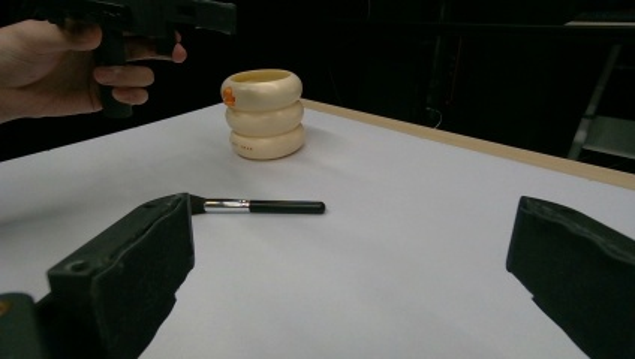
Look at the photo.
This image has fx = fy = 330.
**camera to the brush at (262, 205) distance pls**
12.6 inches.

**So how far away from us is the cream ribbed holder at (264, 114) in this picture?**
15.5 inches.

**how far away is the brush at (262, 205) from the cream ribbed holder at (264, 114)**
5.1 inches.

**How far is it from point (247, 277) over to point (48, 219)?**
9.5 inches.

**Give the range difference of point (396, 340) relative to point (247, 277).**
-2.0 inches.

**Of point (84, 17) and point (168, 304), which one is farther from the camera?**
Point (84, 17).

